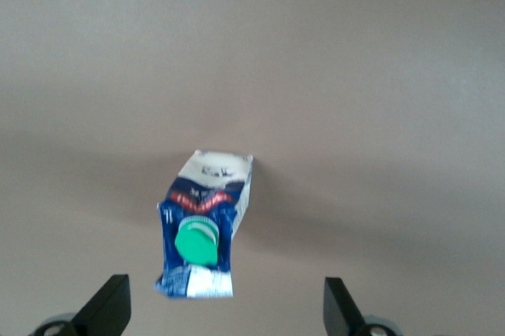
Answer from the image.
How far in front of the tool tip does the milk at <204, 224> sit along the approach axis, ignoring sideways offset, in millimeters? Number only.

86

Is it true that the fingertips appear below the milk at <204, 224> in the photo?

yes

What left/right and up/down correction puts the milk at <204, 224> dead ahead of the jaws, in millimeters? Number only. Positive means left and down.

24, -5

